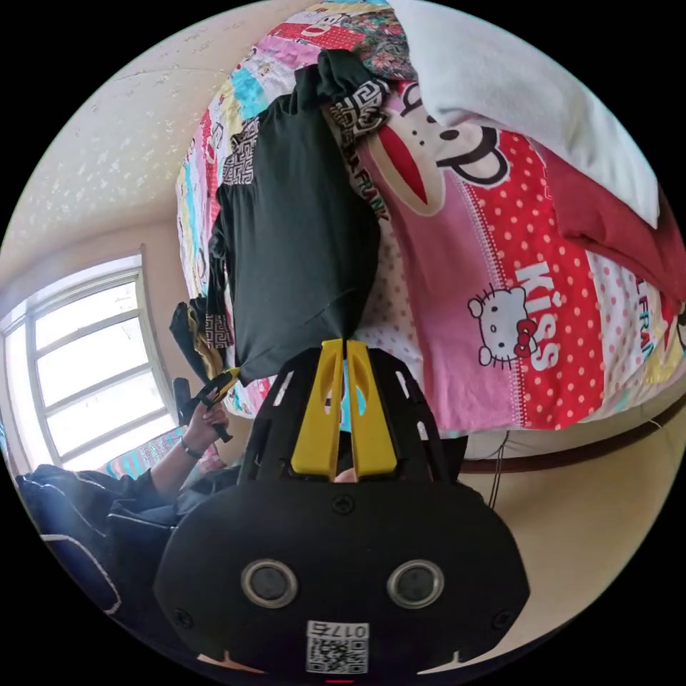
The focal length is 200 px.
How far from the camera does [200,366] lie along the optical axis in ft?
2.021

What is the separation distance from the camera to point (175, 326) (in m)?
0.568

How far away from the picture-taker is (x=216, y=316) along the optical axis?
0.564 metres

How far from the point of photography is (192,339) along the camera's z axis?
1.964ft

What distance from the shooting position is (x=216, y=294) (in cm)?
54.5

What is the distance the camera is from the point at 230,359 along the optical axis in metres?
0.616

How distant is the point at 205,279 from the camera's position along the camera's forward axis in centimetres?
63.0

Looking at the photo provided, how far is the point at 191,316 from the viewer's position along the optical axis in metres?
0.611
